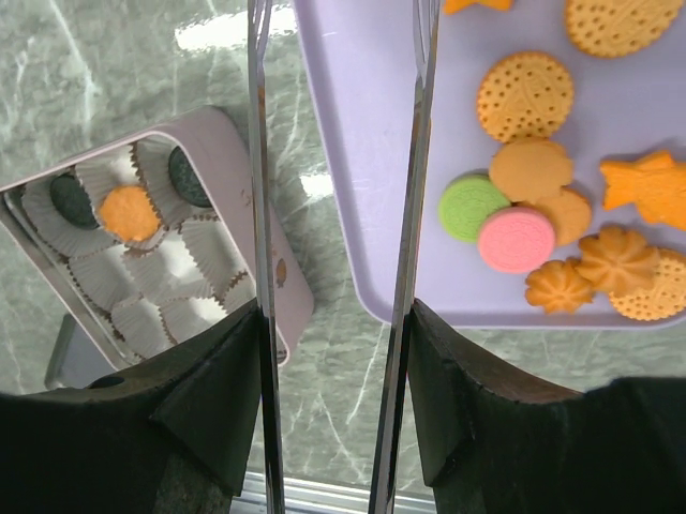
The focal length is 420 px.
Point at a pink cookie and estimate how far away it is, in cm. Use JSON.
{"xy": [518, 236], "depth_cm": 25.1}
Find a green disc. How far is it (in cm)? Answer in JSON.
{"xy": [470, 198], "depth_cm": 25.4}
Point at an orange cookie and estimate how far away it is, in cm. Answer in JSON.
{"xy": [525, 101], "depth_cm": 21.6}
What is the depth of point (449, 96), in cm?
23.4
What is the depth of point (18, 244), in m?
0.311
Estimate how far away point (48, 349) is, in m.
0.485
